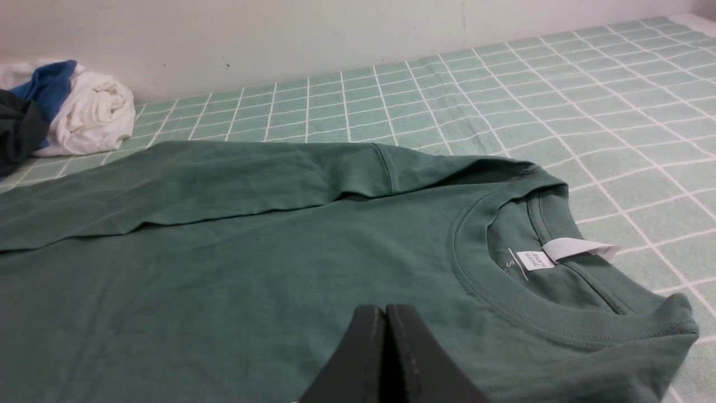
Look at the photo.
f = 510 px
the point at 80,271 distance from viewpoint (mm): 411
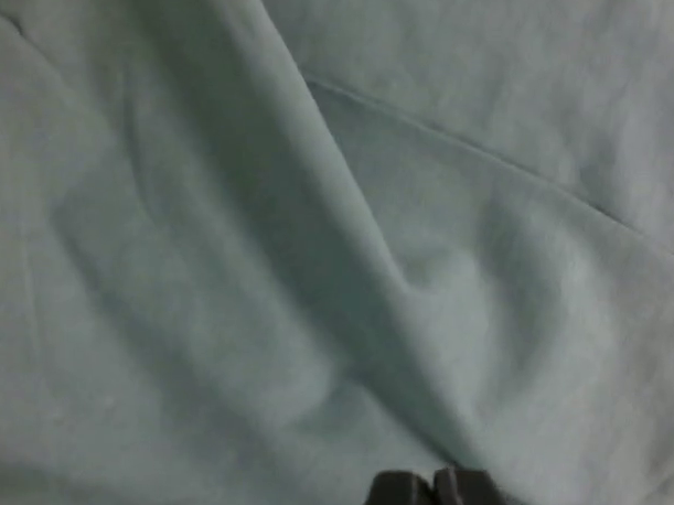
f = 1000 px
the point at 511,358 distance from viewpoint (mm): 270
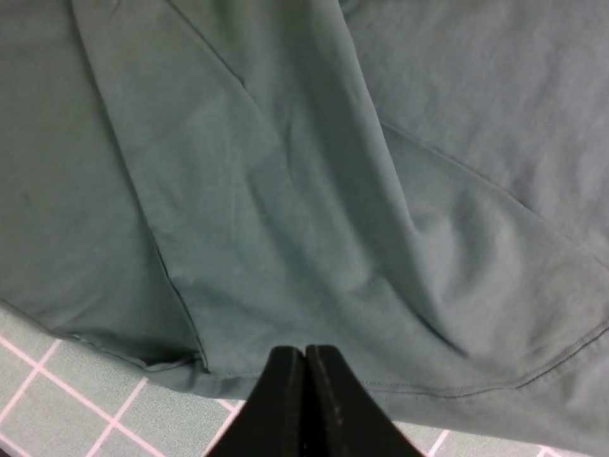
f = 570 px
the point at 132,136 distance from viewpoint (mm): 304
